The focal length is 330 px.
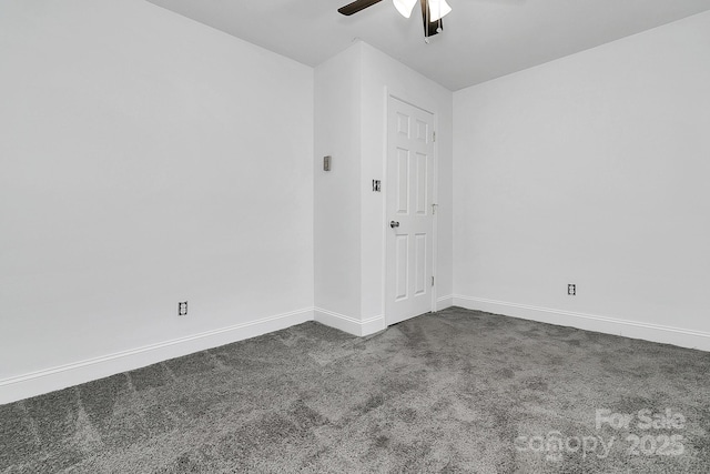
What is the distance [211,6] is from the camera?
241cm

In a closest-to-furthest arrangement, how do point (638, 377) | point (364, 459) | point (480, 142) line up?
point (364, 459) → point (638, 377) → point (480, 142)

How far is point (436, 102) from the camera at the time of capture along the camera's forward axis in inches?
149

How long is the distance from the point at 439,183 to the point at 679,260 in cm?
217

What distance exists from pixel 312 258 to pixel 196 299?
1168 millimetres

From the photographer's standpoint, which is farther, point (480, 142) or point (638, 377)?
point (480, 142)

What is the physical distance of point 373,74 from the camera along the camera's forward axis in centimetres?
300

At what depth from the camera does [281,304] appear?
3.16 meters

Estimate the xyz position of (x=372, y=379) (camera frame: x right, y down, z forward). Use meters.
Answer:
(0.11, 0.91, 2.13)

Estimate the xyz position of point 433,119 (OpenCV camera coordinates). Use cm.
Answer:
(88, -132, 373)

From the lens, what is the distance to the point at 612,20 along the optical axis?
8.57ft

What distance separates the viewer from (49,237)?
6.63 ft

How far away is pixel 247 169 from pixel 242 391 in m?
1.79

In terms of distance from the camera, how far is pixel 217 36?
2.72 m

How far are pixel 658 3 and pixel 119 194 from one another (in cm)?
407

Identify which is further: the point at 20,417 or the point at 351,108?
the point at 351,108

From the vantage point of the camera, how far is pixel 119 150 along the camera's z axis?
2254mm

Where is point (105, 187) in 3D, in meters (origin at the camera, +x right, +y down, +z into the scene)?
(-1.65, -0.33, 2.21)

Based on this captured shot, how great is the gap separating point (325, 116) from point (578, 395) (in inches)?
116

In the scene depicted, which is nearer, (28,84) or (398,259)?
(28,84)

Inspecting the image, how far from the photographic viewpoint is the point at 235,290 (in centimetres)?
285

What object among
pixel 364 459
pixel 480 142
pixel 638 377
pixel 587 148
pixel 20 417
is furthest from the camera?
pixel 480 142

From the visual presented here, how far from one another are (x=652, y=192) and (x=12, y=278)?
15.0ft
